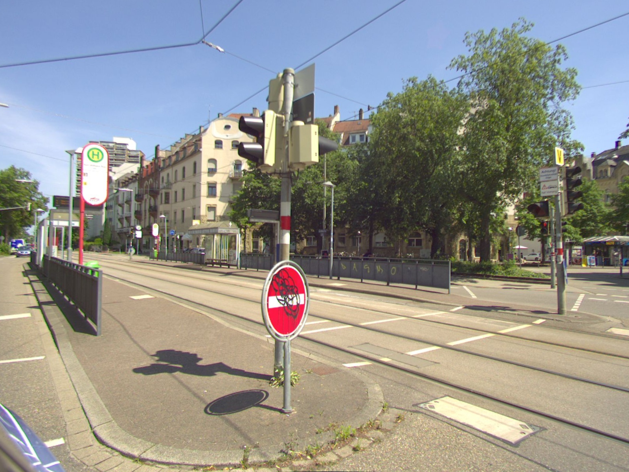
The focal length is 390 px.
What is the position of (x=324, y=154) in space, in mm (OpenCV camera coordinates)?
(98, -793, 3946)

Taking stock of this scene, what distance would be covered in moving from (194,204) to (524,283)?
50437mm

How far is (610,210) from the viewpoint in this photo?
4904 cm

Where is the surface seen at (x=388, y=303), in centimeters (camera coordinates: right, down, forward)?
(222, 195, 1166)

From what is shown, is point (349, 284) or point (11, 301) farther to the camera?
point (349, 284)

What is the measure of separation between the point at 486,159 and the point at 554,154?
194 inches

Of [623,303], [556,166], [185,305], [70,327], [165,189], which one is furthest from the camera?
[165,189]

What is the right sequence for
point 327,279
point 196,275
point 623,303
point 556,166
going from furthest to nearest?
point 196,275 → point 556,166 → point 327,279 → point 623,303

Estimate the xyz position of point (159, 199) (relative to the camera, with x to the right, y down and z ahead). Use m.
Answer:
(-27.22, -6.24, 70.43)

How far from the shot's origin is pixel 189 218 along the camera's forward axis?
61.5 meters

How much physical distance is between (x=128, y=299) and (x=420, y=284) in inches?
359

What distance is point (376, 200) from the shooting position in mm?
26317

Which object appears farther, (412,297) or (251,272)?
(251,272)

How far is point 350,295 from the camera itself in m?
13.2

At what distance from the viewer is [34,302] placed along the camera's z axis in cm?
1198

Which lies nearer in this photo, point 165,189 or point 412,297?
point 412,297

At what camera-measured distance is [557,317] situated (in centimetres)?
929

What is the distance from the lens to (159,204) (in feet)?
231

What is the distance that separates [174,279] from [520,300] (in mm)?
17977

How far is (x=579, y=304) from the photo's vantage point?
12.4 m

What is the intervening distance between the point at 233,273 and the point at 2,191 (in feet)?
183

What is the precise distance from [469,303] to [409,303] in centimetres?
266

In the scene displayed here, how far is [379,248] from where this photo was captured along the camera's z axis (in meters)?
52.3
